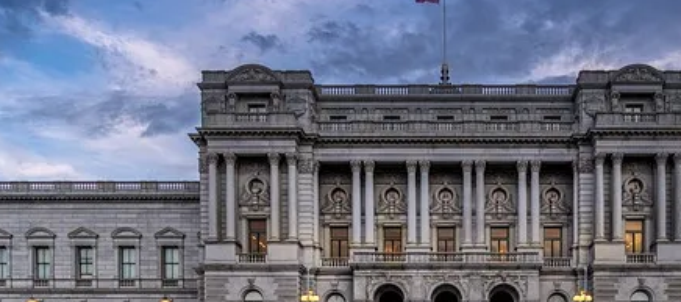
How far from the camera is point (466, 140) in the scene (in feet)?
174

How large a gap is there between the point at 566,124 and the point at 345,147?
1463cm

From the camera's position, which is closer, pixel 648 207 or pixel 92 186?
pixel 648 207

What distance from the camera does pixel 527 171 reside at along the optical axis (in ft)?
174

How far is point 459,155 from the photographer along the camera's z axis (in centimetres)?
5329

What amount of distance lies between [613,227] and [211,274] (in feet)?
83.7

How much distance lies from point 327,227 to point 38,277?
20.8m

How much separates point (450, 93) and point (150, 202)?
22315 mm

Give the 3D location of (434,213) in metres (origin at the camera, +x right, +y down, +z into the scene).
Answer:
(6.37, 4.18, 54.42)

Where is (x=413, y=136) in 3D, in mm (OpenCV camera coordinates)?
(4801, -910, 53394)

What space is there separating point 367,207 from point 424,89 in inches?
355

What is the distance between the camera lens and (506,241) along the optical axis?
5367 centimetres

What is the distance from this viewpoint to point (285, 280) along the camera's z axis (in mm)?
51254

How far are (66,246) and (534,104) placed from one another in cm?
3402

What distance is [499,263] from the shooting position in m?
49.7

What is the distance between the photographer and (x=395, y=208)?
2158 inches

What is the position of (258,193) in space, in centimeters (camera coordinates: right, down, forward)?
(-519, 278, 5435)

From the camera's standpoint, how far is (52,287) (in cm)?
5945

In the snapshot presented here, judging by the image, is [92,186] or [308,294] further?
[92,186]

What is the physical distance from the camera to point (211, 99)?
55.7 m
